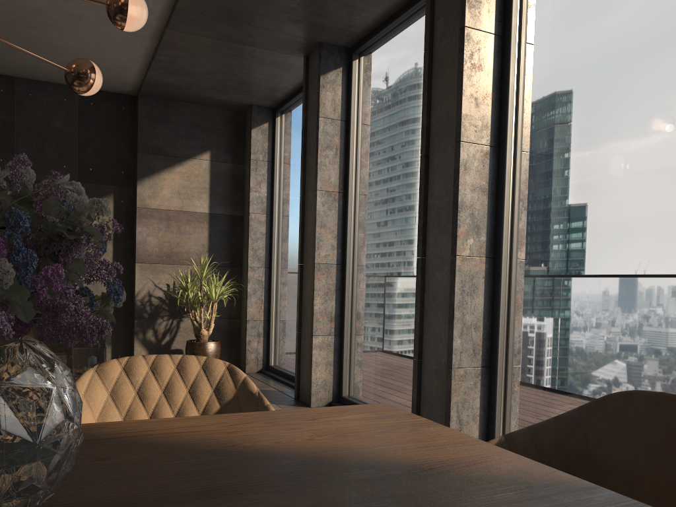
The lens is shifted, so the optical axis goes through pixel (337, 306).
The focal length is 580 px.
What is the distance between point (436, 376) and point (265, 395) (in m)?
2.42

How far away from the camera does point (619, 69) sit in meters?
2.54

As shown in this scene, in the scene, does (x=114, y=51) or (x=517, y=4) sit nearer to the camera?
(x=517, y=4)

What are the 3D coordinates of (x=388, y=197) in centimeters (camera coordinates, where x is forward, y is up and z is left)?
(433, 81, -38)

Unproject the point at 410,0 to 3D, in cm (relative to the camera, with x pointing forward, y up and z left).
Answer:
(401, 211, -50)

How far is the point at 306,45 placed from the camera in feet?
15.9

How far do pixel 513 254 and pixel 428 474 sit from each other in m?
2.51

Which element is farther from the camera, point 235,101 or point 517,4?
point 235,101

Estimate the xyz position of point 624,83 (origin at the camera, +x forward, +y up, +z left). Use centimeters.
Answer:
(252, 97, -124)

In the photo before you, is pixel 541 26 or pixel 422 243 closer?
pixel 541 26

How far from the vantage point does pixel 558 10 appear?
2.86m

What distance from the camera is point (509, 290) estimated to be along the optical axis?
3.15 m

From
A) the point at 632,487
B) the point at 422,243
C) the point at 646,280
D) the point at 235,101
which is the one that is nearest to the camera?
the point at 632,487

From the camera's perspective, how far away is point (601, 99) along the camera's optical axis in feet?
8.61

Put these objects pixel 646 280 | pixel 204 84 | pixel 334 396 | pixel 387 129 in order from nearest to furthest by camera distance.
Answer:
pixel 646 280 → pixel 387 129 → pixel 334 396 → pixel 204 84

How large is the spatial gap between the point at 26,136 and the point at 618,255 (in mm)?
5841

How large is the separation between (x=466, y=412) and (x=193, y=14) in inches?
137

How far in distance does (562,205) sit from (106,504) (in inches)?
104

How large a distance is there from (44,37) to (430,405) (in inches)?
176

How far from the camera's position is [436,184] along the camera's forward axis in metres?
3.31

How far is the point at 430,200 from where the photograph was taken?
3366 mm

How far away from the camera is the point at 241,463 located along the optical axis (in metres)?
0.84

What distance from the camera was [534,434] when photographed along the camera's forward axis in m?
1.28
